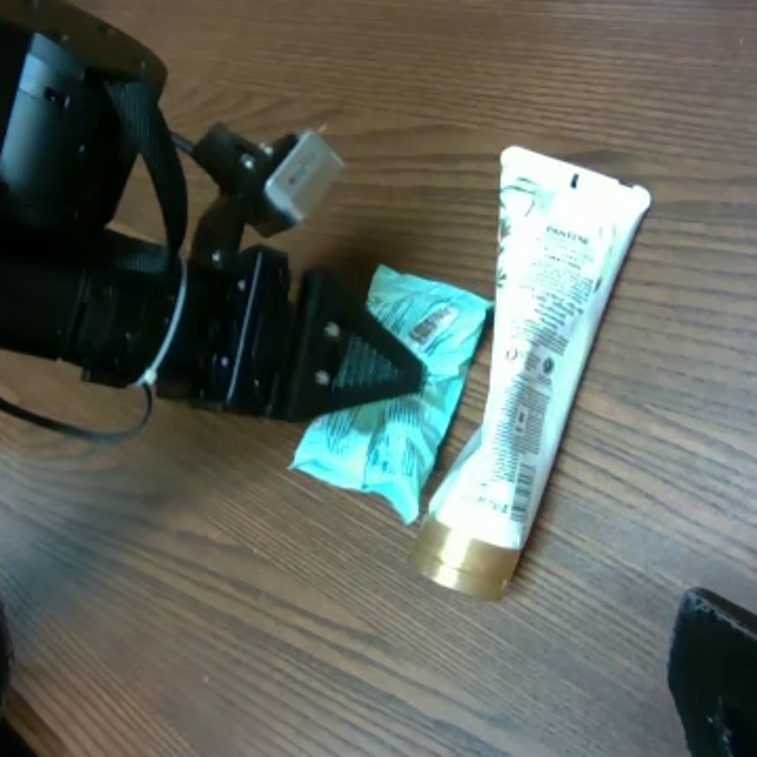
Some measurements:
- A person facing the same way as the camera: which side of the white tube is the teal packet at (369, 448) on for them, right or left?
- left
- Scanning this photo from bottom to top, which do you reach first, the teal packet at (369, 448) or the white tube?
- the teal packet
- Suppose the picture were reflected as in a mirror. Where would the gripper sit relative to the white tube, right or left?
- right
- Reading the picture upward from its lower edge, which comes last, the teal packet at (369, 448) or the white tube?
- the white tube
